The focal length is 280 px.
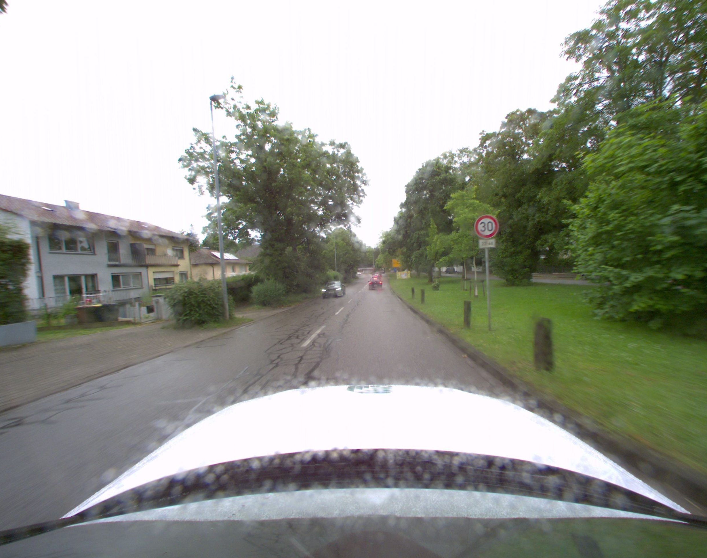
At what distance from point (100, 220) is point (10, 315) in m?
23.5

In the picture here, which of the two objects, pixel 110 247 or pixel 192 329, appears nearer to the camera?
pixel 192 329

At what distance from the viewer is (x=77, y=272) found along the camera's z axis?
20.9 m

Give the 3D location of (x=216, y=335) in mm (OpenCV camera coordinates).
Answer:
(-4456, 1828, 9309)

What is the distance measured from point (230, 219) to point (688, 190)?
18309 mm

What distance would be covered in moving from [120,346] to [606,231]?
13763 mm

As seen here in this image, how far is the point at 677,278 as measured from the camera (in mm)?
5654

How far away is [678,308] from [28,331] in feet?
53.9

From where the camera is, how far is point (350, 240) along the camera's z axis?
63.7 m

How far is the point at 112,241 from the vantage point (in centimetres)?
2540

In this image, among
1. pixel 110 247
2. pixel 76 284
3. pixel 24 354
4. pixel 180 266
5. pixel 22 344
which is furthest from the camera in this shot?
pixel 180 266

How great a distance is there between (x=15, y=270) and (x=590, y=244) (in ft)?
54.2

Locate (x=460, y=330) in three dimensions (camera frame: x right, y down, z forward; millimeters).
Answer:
(2646, 1252, 6741)

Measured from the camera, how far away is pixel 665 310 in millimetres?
5816

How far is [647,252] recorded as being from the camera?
6.42 metres

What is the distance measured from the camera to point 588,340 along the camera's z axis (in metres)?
5.40

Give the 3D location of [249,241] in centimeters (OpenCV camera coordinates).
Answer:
(-930, -332, 2561)

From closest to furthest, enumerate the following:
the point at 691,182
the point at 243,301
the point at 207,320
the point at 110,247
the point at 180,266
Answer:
the point at 691,182
the point at 207,320
the point at 243,301
the point at 110,247
the point at 180,266

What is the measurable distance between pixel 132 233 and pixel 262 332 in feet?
87.1

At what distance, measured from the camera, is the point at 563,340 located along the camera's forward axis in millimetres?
5601

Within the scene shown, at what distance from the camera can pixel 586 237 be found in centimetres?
776
